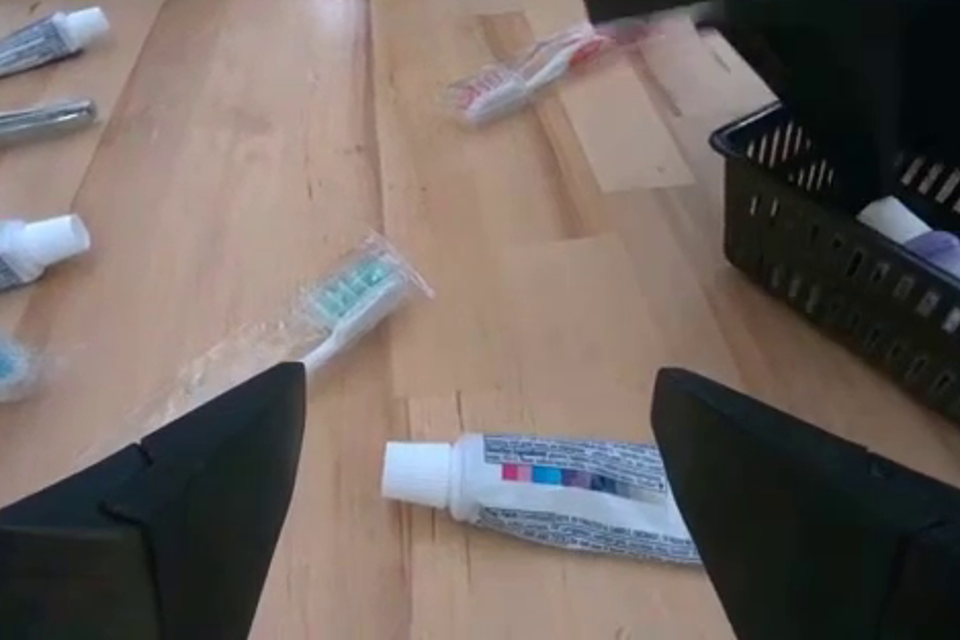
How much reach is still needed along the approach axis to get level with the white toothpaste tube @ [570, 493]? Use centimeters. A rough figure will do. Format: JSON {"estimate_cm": 5}
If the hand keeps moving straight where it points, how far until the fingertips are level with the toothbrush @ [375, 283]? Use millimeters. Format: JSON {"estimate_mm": 120}
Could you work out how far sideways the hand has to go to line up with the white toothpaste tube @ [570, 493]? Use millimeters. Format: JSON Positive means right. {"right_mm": 26}
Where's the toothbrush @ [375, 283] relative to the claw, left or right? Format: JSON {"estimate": "left"}
